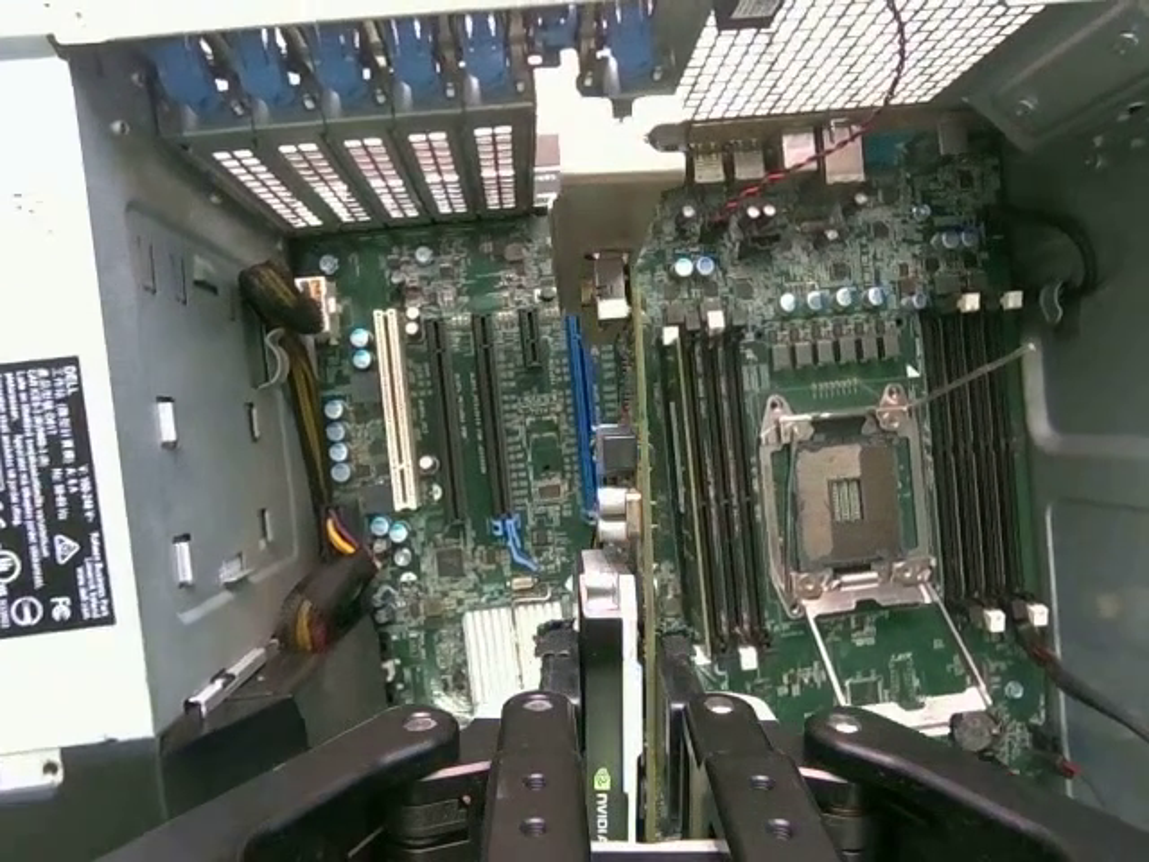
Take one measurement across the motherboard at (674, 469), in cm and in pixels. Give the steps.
Physical size ≈ 31.7 cm
Opposite edges: (336, 488), (1024, 451)
Size in pixels = √((1024 - 336)² + (488 - 451)²) = 689 px
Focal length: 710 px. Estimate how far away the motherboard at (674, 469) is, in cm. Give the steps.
Distance = focal length × physical size / size in pixels = 710 × 31.7 / 689 = 32.7 cm
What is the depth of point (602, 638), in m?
0.14
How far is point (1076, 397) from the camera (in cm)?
30.5
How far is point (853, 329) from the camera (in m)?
0.32
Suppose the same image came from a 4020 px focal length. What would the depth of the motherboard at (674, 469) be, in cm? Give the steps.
Distance = focal length × physical size / size in pixels = 4020 × 31.7 / 689 = 185.0 cm
